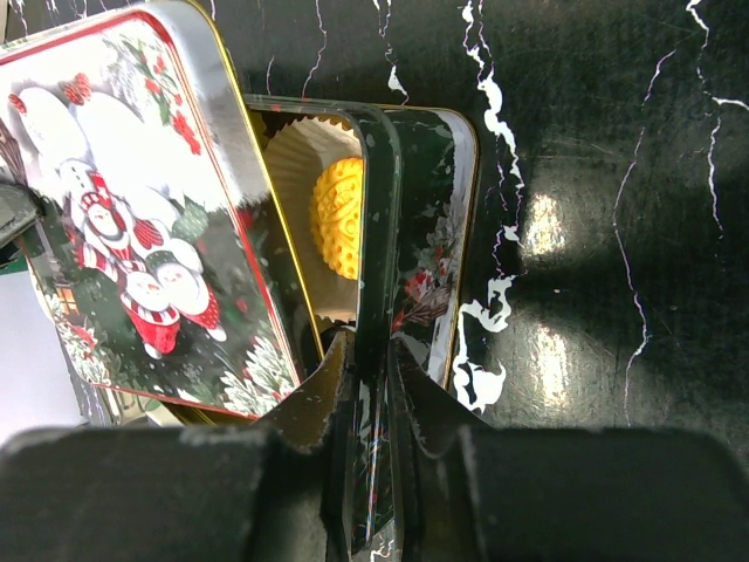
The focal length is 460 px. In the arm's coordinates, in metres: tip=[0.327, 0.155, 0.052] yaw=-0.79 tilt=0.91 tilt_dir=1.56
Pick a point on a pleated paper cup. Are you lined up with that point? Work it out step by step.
Pleated paper cup: at (308, 145)
Going straight down, the gripper lands at: (447, 313)
Error right in the picture ≈ -0.049 m
Error up in the picture ≈ 0.063 m
Picture right, in the arm's axes = (cos(yaw), sin(yaw)) = (cos(-0.79), sin(-0.79)) = (0.704, -0.710)
Picture up, in the arm's axes = (-sin(yaw), cos(yaw)) = (0.710, 0.704)
Move = error right × picture right + error up × picture up = -0.049 × (0.704, -0.710) + 0.063 × (0.710, 0.704) = (0.010, 0.079) m
Target = tip + move = (0.327, 0.155) + (0.010, 0.079) = (0.337, 0.234) m
Distance to move = √(0.010² + 0.079²) = 0.080 m
Lined up (within 0.02 m)? 0.080 ≥ 0.02, so no
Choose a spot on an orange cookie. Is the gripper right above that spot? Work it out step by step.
Orange cookie: at (336, 196)
Going straight down, the gripper lands at: (447, 313)
Error right in the picture ≈ -0.036 m
Error up in the picture ≈ 0.044 m
Picture right, in the arm's axes = (cos(yaw), sin(yaw)) = (cos(-0.79), sin(-0.79)) = (0.704, -0.710)
Picture up, in the arm's axes = (-sin(yaw), cos(yaw)) = (0.710, 0.704)
Move = error right × picture right + error up × picture up = -0.036 × (0.704, -0.710) + 0.044 × (0.710, 0.704) = (0.006, 0.057) m
Target = tip + move = (0.327, 0.155) + (0.006, 0.057) = (0.333, 0.212) m
Distance to move = √(0.006² + 0.057²) = 0.057 m
Lined up (within 0.02 m)? 0.057 ≥ 0.02, so no
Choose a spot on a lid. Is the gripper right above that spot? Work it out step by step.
Lid: at (176, 305)
Going straight down, the gripper lands at: (447, 313)
Error right in the picture ≈ -0.088 m
Error up in the picture ≈ 0.001 m
Picture right, in the arm's axes = (cos(yaw), sin(yaw)) = (cos(-0.79), sin(-0.79)) = (0.704, -0.710)
Picture up, in the arm's axes = (-sin(yaw), cos(yaw)) = (0.710, 0.704)
Move = error right × picture right + error up × picture up = -0.088 × (0.704, -0.710) + 0.001 × (0.710, 0.704) = (-0.061, 0.063) m
Target = tip + move = (0.327, 0.155) + (-0.061, 0.063) = (0.266, 0.218) m
Distance to move = √((-0.061)² + 0.063²) = 0.088 m
Lined up (within 0.02 m)? 0.088 ≥ 0.02, so no
